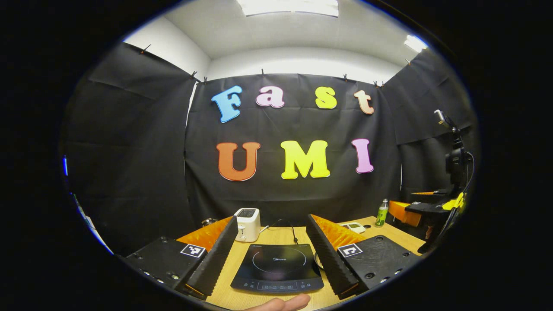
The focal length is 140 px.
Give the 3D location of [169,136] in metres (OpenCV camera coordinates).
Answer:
(-0.771, -0.174, 0.779)

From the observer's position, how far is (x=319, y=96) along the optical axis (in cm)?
103.1

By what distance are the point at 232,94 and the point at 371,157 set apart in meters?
1.30

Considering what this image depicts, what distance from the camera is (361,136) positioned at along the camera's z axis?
948 millimetres

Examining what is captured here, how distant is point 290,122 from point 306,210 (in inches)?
28.79

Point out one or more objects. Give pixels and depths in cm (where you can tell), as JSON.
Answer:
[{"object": "black induction cooktop", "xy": [277, 268]}, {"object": "green bottle", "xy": [382, 212], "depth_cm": 55.2}, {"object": "wooden table", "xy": [276, 236], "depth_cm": 66.9}, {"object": "white toaster", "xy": [247, 224], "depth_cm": 57.7}]

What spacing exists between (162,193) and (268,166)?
782 mm

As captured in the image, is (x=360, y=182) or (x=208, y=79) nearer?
(x=360, y=182)

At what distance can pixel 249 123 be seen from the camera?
3.258ft

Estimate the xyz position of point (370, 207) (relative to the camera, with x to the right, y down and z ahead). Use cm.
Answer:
(74.9, 44.0, 83.0)

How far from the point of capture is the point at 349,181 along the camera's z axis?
2.935ft

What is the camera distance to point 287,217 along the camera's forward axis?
0.87m

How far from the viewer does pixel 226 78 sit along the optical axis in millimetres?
1061

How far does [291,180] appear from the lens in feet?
3.05

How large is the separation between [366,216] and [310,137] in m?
0.85

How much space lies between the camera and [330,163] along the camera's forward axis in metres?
0.94

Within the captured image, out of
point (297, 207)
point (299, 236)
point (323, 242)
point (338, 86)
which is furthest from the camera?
point (338, 86)

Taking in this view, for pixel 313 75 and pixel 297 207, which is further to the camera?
pixel 313 75
